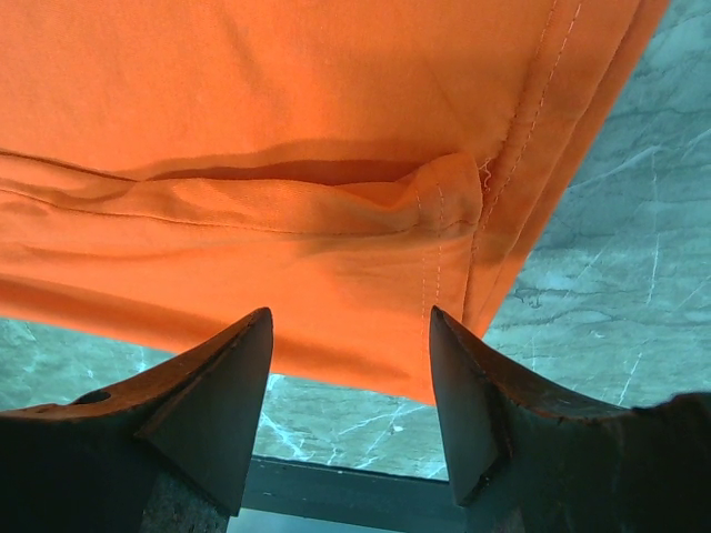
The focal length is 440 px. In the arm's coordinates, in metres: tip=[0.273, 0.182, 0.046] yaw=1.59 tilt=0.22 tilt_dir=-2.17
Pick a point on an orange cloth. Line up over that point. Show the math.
Orange cloth: pixel (341, 166)
Where the gripper would land: (364, 262)
Error right in the picture ≈ -0.008 m
Error up in the picture ≈ 0.040 m
Picture right, in the arm's axes = (cos(yaw), sin(yaw)) = (cos(1.59), sin(1.59)) = (-0.019, 1.000)
Picture up, in the arm's axes = (-sin(yaw), cos(yaw)) = (-1.000, -0.019)
Move = error right · picture right + error up · picture up = -0.008 · (-0.019, 1.000) + 0.040 · (-1.000, -0.019) = (-0.040, -0.009) m
New position = tip + move = (0.273, 0.182) + (-0.040, -0.009) = (0.233, 0.173) m
Distance to move = √((-0.040)² + (-0.009)²) = 0.041 m
Lined up already (within 0.02 m)? 0.041 ≥ 0.02, so no
